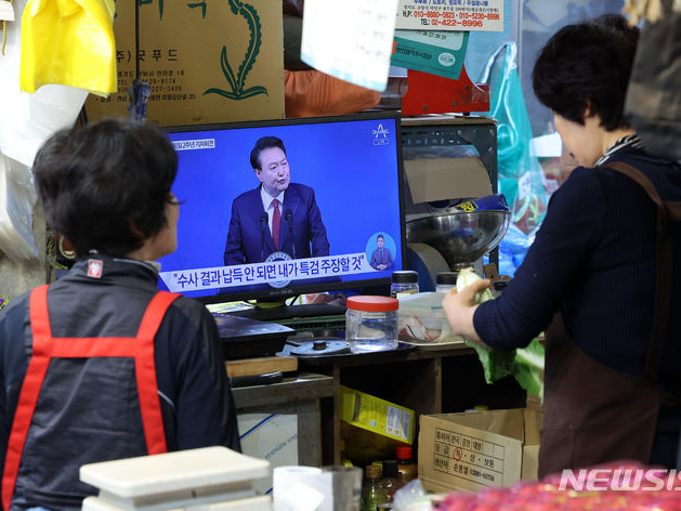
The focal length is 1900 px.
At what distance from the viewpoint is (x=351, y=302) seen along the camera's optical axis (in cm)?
593

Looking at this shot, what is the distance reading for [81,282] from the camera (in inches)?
134

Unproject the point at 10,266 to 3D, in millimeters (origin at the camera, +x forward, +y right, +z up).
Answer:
(5995, -1041, -36)

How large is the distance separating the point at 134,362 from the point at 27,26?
89.9 inches

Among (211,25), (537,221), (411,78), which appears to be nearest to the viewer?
(211,25)

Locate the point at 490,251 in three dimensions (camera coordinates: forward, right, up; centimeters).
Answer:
(816, 64, 2)

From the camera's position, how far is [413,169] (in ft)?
24.1

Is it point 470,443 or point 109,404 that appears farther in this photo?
point 470,443

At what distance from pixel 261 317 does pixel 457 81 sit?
2667 mm

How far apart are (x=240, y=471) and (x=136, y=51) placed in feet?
13.5

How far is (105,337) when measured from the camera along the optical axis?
327 centimetres

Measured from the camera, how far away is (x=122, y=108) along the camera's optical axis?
659cm

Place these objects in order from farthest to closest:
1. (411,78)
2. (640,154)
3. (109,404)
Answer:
(411,78)
(640,154)
(109,404)

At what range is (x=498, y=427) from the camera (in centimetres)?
576

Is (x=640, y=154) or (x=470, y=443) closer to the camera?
(x=640, y=154)

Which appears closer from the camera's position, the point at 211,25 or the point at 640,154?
the point at 640,154

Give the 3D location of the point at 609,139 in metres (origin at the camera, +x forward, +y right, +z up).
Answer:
(4.00, 0.56, 0.24)

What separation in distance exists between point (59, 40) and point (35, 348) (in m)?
2.29

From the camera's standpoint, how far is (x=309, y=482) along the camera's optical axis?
3.25 m

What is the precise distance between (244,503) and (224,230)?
3.66 m

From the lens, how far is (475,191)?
7.51m

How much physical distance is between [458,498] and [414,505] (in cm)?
50

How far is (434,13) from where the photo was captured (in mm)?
8057
